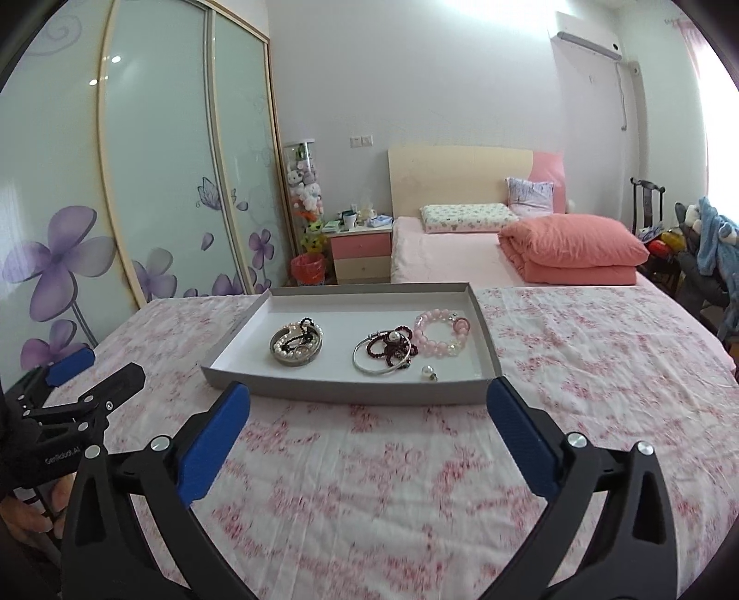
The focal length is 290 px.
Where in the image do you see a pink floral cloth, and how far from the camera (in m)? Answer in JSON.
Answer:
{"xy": [370, 485], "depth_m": 0.190}

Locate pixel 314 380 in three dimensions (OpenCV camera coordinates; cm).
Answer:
(-5.1, 7.6, 25.8)

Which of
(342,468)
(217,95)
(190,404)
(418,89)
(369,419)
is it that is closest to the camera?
(342,468)

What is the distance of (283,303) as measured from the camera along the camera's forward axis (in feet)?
1.51

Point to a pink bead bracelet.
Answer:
[439,333]

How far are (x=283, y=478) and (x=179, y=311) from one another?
0.47 meters

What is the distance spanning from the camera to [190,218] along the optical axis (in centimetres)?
117.4

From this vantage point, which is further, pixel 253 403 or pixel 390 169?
pixel 390 169

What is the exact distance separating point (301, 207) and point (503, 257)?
1.51 meters

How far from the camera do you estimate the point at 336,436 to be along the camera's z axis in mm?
237

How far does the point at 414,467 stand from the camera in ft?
0.66

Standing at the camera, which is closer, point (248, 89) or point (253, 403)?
point (253, 403)

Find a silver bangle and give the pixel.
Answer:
(370, 365)

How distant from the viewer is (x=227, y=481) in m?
0.19

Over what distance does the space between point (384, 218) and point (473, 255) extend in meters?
0.90

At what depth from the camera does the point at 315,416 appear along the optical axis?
261 millimetres

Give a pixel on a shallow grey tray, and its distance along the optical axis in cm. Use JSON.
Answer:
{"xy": [240, 323], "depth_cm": 38.0}

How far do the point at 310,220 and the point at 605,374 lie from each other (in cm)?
215.6

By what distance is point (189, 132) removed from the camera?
1055 mm

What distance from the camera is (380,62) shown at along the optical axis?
1658 millimetres

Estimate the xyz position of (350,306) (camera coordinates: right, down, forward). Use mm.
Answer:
(-28, 10, 438)
